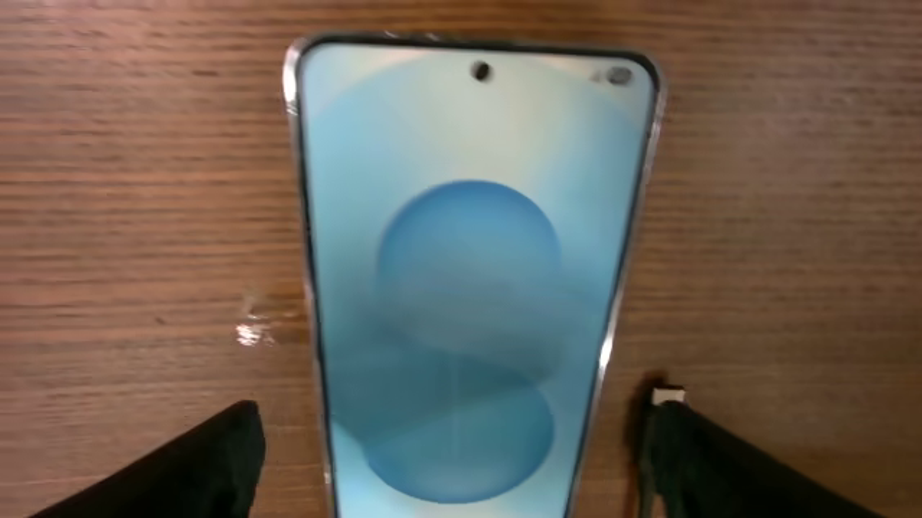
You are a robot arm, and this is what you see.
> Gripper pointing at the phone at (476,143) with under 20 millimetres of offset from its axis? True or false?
false
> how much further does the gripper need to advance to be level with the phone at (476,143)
about 0.023 metres
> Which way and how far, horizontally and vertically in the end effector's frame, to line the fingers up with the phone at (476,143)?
right by 0.004 metres / up by 0.052 metres
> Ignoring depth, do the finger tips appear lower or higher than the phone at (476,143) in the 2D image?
lower
